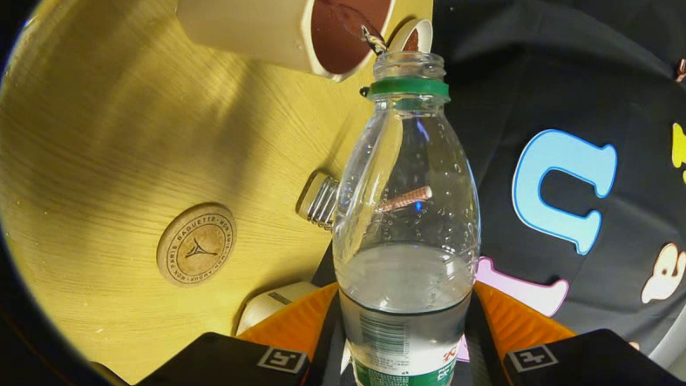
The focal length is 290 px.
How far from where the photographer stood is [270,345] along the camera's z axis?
0.089 m

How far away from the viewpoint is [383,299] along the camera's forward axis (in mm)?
99

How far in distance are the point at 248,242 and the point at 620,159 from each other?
37.39 inches

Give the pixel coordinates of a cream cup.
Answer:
(296, 4)

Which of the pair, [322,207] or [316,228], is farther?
[316,228]

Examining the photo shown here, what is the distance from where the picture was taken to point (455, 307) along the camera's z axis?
98mm

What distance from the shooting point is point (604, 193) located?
0.539m

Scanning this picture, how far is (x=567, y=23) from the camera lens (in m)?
0.564

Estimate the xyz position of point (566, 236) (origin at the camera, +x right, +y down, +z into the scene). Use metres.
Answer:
(0.551, 0.148, 0.557)

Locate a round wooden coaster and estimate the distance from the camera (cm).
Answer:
(196,244), 27.5 cm

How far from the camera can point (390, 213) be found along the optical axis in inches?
3.81

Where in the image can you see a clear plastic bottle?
(404, 213)

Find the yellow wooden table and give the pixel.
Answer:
[105,126]

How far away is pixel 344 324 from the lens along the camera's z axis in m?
0.119

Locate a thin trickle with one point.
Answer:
(366, 34)

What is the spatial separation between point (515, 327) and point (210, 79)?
27.7cm

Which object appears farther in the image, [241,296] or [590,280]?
[590,280]

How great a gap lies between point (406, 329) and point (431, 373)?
3.9 cm

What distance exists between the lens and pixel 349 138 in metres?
0.529

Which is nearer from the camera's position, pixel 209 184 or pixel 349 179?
pixel 349 179

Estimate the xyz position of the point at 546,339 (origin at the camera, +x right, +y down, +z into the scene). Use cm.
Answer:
(6.5, 6.3, 6.9)

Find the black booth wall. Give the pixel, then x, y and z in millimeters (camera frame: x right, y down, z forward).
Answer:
(610, 13), at (835, -670, 420)

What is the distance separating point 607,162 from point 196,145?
0.925 metres
